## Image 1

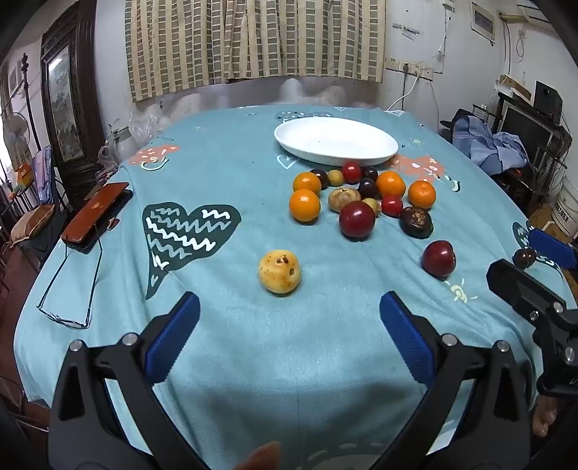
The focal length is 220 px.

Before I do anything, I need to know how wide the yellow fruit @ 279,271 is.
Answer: about 3.8 centimetres
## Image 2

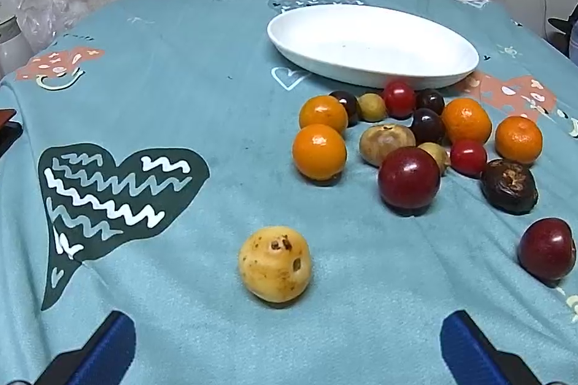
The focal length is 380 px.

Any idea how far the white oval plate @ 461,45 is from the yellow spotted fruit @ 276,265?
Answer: about 41.3 centimetres
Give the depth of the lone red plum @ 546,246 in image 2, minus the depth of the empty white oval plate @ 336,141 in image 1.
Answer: -27.6 centimetres
